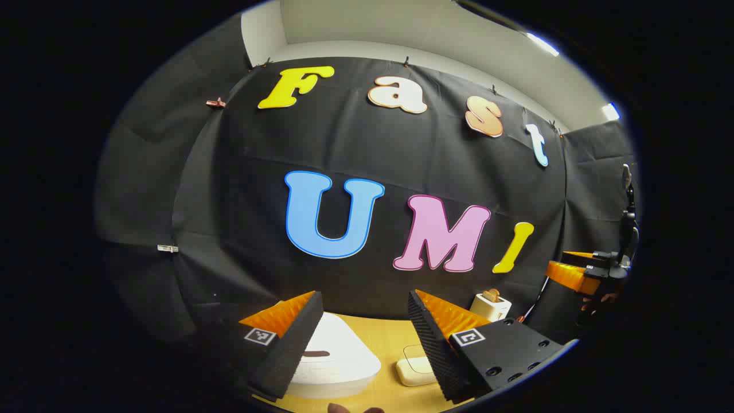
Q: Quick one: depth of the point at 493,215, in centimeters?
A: about 61.0 centimeters
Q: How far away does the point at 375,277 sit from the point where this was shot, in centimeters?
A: about 64.6 centimeters
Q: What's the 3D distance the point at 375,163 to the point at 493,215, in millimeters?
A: about 520 millimeters
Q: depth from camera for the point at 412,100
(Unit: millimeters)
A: about 611 millimeters
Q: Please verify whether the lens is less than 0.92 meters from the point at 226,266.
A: yes
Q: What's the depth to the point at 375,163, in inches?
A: about 23.6 inches
